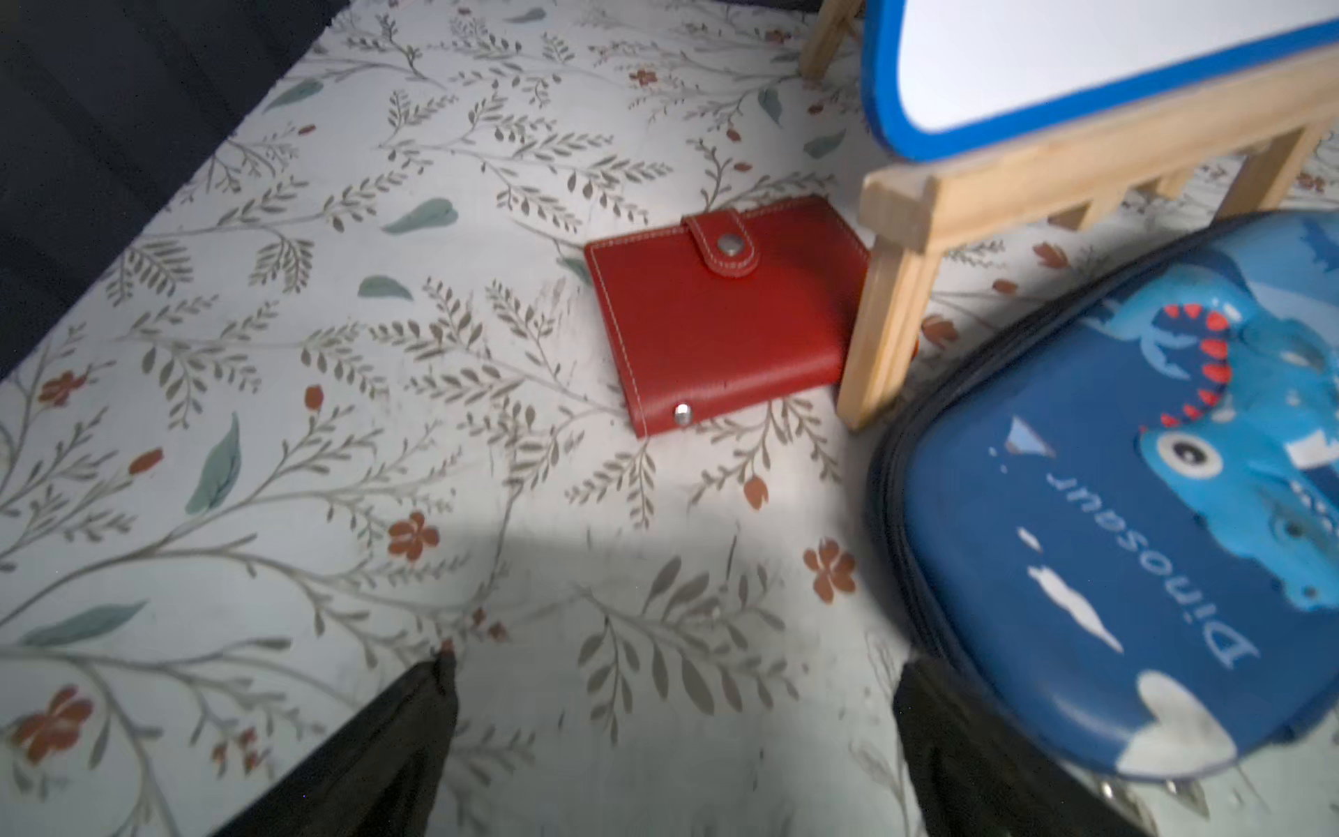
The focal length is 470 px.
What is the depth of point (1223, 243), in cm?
14.8
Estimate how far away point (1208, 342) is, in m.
0.133
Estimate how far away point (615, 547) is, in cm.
13.7
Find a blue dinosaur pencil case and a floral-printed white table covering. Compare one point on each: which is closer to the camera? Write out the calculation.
Blue dinosaur pencil case: at (1104, 489), depth ≈ 11.3 cm
Floral-printed white table covering: at (328, 469), depth ≈ 14.4 cm
Depths: 11.3 < 14.4
Closer to the camera: blue dinosaur pencil case
